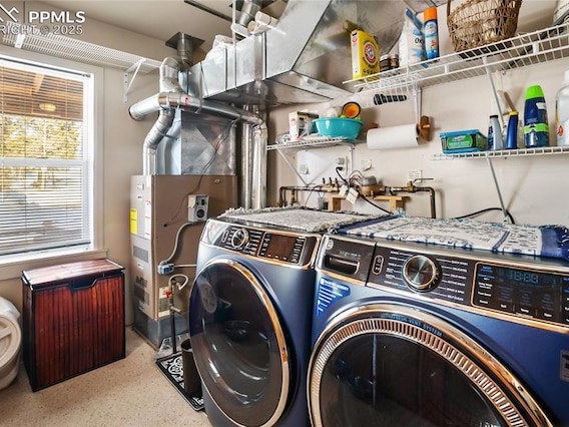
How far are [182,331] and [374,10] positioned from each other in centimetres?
263

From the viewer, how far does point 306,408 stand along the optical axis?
111 cm

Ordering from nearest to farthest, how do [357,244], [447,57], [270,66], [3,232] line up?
[357,244] → [447,57] → [270,66] → [3,232]

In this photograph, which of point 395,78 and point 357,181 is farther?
point 357,181

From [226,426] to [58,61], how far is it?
9.25ft

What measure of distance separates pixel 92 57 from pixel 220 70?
3.39 ft

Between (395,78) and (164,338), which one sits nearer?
(395,78)

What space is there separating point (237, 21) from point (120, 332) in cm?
248

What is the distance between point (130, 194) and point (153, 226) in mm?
604

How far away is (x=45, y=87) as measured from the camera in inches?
98.9

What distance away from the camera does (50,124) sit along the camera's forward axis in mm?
2545

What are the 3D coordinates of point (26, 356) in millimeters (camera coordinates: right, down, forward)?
(-1771, 980, 2188)

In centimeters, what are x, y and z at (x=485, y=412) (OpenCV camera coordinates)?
(45, 45, 73)

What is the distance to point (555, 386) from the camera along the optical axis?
651 millimetres

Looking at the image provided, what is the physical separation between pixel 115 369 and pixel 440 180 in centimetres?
244

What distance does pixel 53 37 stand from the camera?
2.13m

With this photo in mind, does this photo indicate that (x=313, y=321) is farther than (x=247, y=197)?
No

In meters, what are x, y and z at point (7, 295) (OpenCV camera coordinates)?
(-2.03, 0.60, 2.34)

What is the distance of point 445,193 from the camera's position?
5.83ft

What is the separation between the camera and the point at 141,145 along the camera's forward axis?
9.71ft

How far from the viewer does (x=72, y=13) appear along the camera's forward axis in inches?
97.2

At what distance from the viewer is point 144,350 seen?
2.49 meters

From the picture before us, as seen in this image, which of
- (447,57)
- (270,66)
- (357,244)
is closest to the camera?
(357,244)
